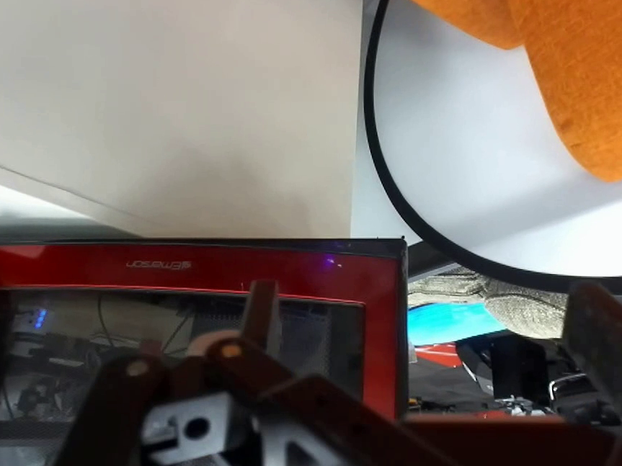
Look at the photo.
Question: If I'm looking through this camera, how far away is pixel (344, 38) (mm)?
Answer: 808 mm.

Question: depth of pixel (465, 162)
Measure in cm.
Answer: 100.0 cm.

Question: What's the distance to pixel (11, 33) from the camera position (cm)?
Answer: 48.1 cm.

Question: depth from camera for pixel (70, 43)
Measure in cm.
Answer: 51.4 cm.

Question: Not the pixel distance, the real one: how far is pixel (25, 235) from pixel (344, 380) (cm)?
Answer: 32.5 cm.

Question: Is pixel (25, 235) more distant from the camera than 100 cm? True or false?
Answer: False.

